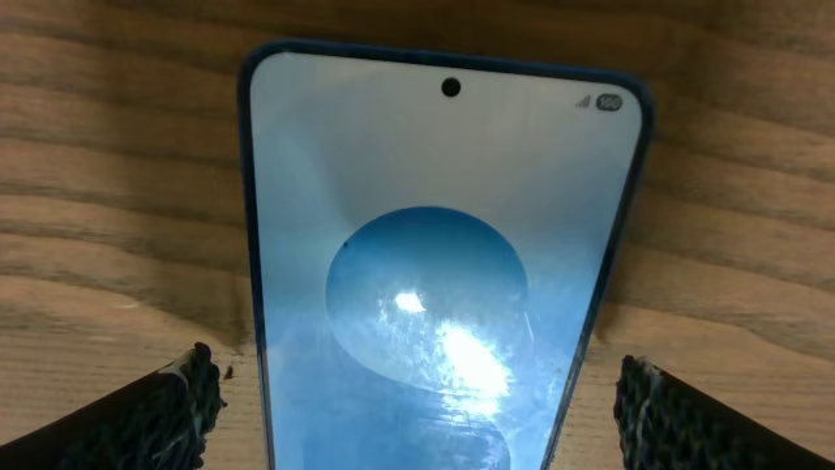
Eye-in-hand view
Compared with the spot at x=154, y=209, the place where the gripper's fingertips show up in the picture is lower.
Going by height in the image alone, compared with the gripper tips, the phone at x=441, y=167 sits higher.
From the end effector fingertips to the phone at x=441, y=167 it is 4.9 centimetres.
